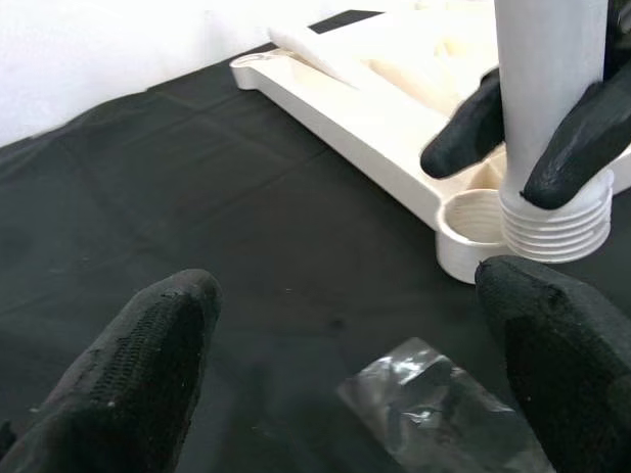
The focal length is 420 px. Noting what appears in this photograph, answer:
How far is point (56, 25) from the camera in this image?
545 millimetres

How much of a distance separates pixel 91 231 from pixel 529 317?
33.8 centimetres

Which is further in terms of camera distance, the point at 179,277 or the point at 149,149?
the point at 149,149

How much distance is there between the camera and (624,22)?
0.154m

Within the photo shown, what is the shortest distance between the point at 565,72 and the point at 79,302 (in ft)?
0.978

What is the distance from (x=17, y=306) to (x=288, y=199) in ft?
0.660

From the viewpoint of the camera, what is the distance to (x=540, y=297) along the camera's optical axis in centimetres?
7.3

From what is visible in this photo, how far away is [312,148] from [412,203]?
0.126 metres

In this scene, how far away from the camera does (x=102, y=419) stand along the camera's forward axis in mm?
57

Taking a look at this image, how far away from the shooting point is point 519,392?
80mm

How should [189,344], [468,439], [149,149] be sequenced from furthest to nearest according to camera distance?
[149,149] > [468,439] > [189,344]

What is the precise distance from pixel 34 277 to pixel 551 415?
1.113 ft

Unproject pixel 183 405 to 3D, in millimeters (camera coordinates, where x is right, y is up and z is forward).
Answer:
(-24, -30, 74)

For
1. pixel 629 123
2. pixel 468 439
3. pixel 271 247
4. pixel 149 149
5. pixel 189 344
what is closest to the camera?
pixel 189 344

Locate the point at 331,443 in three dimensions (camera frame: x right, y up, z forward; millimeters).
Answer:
(8, -95, 188)

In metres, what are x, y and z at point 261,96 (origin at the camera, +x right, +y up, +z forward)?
(-0.060, 0.155, 0.460)

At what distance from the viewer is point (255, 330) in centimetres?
23.9

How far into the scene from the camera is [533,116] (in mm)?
155

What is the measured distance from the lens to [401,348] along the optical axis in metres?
0.216

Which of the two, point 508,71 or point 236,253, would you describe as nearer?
point 508,71

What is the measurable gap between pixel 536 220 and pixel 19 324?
1.021ft

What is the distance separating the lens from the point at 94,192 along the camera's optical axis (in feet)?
1.233

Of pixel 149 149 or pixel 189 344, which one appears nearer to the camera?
pixel 189 344
